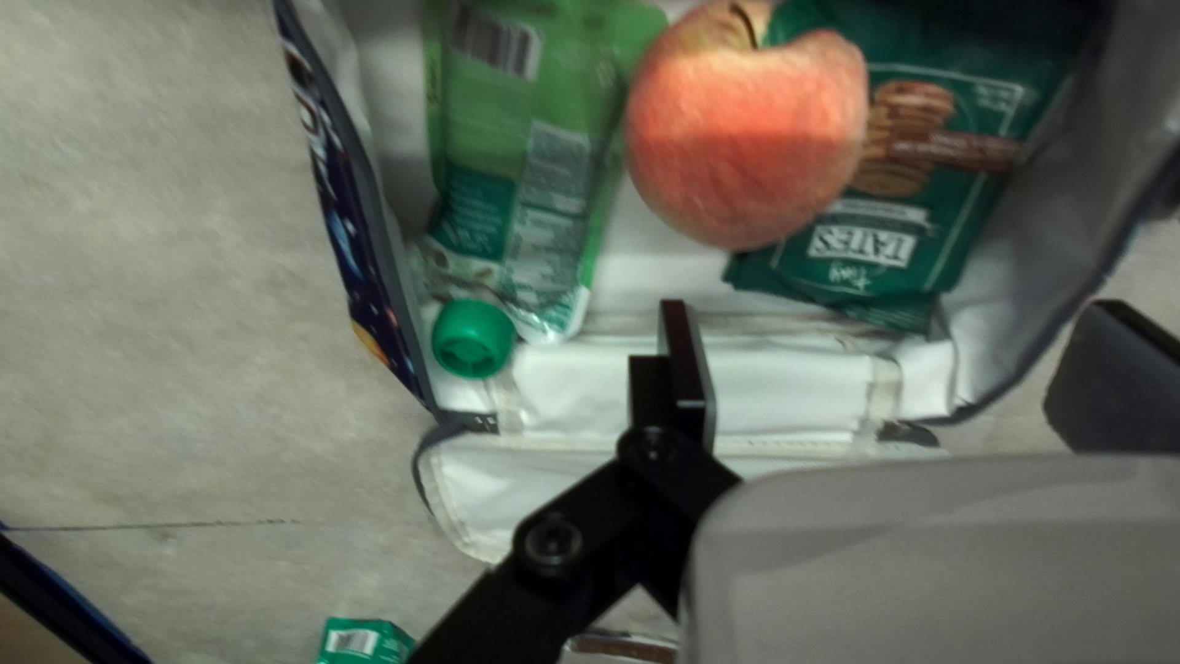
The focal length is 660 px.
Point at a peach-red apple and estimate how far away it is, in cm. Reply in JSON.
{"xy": [746, 138], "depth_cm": 17.5}
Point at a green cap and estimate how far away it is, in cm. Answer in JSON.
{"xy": [473, 338], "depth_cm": 24.3}
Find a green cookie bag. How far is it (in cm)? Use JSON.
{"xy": [912, 211], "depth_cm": 23.7}
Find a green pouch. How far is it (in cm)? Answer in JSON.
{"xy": [517, 185], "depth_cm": 23.3}
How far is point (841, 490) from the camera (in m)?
0.077
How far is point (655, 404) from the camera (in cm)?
12.2
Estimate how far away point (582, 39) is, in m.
0.200
